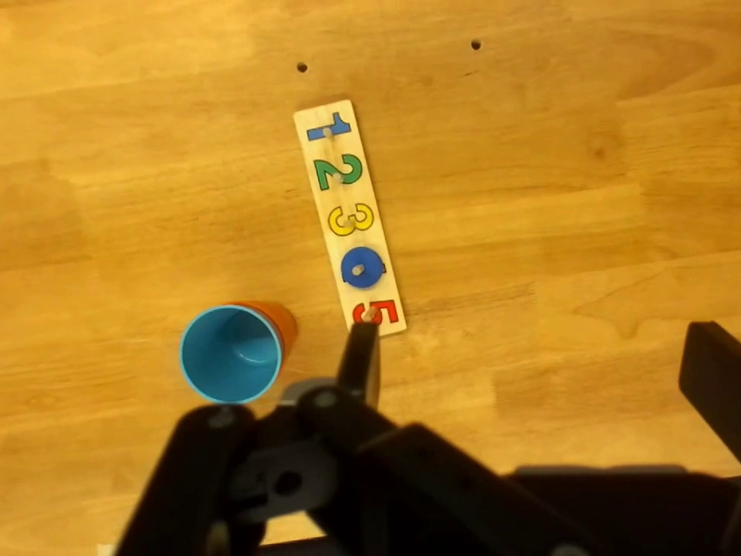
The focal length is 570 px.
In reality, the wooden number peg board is 5.7 centimeters wide.
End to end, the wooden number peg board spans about 20.5 centimeters.
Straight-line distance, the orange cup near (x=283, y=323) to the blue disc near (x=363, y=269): 9.3 centimeters.
